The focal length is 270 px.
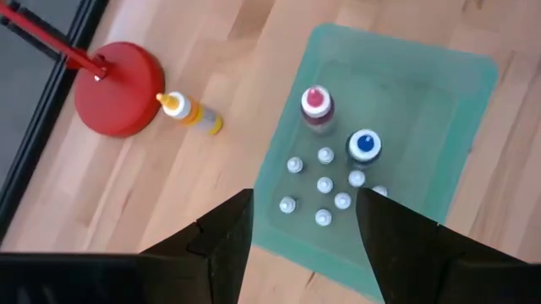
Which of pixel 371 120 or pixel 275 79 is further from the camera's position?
pixel 275 79

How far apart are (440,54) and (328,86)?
12.7 cm

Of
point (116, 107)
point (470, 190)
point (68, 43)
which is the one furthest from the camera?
point (116, 107)

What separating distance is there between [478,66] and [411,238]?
27.4 cm

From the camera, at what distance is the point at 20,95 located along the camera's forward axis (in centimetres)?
46.5

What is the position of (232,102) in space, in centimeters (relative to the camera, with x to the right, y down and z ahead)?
(-5.7, -7.3, 38.2)

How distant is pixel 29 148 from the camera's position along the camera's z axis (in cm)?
43.8

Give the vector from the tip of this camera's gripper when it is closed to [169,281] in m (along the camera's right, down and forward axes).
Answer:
(-0.025, -0.001, -0.071)

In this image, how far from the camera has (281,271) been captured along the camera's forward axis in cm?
33.7

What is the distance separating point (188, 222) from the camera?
1.229 feet

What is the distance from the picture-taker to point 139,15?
1.434ft

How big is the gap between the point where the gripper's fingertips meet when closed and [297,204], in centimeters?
23.7

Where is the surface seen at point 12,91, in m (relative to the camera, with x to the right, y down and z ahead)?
(-0.452, -0.110, 0.470)

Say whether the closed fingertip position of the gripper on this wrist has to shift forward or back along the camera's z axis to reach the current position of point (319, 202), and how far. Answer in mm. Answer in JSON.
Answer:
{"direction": "forward", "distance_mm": 227}

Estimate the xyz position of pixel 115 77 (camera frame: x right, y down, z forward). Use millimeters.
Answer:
(-232, -115, 400)

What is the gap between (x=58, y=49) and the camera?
335mm

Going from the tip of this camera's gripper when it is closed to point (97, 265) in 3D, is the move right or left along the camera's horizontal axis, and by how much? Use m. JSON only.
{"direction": "left", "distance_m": 0.032}

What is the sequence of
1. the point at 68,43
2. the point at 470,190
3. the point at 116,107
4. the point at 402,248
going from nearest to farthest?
the point at 402,248 < the point at 470,190 < the point at 68,43 < the point at 116,107

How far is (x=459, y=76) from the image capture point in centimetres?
29.2

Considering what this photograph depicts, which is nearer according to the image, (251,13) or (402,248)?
(402,248)

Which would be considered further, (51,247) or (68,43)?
(51,247)

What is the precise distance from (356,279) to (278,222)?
0.366ft

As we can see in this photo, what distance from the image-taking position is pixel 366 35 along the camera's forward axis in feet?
0.926

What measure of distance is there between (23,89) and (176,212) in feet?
1.194

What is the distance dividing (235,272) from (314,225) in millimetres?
270

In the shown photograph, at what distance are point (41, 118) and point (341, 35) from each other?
0.476m

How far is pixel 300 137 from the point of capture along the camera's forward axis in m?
0.352
